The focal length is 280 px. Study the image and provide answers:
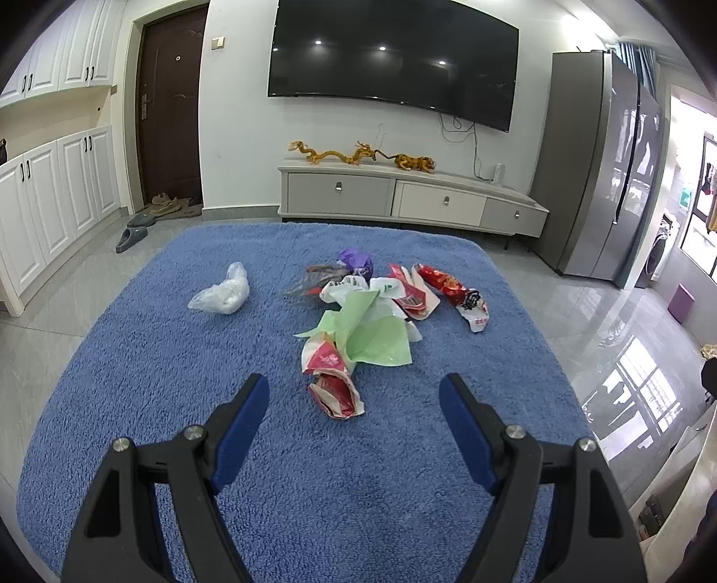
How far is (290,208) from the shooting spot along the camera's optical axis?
56.77 inches

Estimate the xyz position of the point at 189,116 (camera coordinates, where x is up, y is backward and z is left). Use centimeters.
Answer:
(159.8, -164.2, 141.7)

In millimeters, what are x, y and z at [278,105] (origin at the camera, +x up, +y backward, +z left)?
(1184, -1298, 457)

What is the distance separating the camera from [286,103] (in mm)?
1301

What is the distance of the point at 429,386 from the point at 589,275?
2.227 meters

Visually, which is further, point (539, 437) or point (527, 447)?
point (539, 437)

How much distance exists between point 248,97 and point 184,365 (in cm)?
171.9

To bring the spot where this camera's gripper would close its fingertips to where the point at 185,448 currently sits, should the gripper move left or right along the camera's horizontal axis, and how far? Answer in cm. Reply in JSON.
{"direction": "left", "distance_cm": 5.0}

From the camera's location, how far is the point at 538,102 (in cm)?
129.5

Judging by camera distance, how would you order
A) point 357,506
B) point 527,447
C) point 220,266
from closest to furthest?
1. point 527,447
2. point 357,506
3. point 220,266

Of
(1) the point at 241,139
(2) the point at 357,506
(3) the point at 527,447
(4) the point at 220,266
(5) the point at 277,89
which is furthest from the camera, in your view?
(1) the point at 241,139

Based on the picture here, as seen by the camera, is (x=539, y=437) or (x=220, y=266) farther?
(x=220, y=266)

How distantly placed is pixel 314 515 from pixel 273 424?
3.08 inches

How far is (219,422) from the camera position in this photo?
78mm

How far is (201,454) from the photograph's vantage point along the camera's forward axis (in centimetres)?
6.6

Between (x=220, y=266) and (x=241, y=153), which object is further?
(x=241, y=153)

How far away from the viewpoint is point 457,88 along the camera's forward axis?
4.081ft

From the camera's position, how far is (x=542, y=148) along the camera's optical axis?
150.8 cm

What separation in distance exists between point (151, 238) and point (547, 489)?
2.098 m

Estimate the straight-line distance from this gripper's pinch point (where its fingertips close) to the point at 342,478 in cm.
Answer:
9.5

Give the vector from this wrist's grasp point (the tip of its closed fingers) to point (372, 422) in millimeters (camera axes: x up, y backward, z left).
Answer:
(-60, -73, -15)

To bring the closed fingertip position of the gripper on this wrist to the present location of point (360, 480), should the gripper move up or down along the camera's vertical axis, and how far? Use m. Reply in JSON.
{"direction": "down", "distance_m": 0.090}

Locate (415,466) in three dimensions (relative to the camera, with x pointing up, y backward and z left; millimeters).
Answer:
(-121, -174, -45)

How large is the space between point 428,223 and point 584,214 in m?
1.107

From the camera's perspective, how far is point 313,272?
0.335 meters

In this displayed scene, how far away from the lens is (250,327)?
0.276 metres

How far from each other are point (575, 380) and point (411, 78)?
5.880ft
